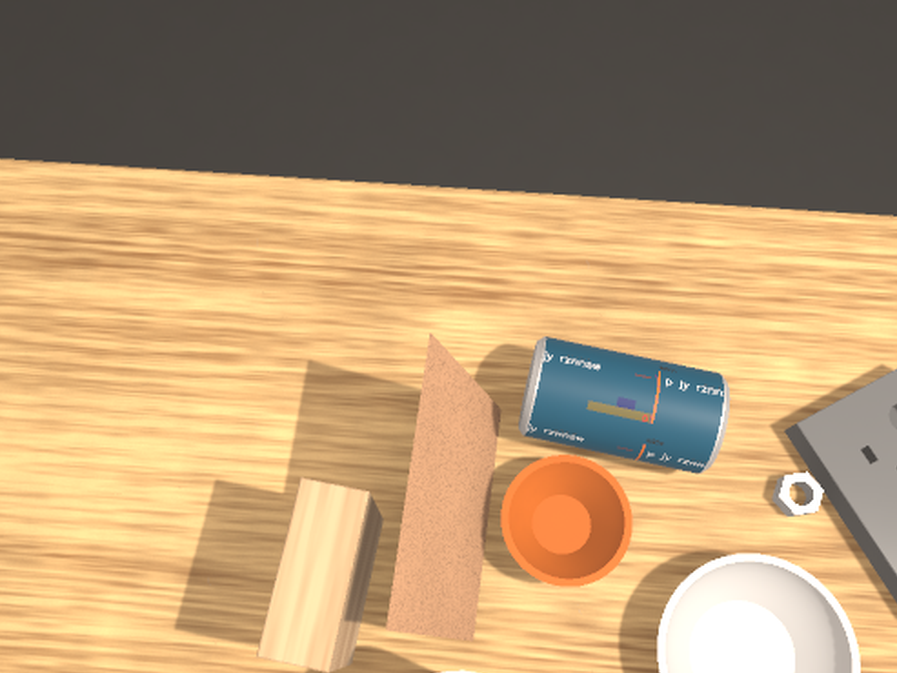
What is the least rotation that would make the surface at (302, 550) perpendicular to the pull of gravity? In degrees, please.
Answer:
0 deg
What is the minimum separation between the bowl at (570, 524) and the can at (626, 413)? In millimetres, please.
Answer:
6 mm
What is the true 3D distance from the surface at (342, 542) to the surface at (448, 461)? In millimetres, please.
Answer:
81 mm
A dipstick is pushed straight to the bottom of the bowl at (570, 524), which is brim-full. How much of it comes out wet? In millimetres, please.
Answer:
25 mm
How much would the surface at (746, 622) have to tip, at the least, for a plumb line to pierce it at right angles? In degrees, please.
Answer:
0 deg
